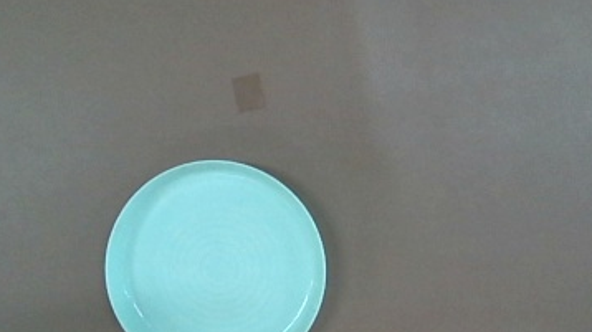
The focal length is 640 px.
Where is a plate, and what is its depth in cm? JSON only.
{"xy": [214, 255], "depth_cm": 54.9}
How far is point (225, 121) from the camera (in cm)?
54.2
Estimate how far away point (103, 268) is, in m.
0.554
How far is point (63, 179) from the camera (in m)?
0.547
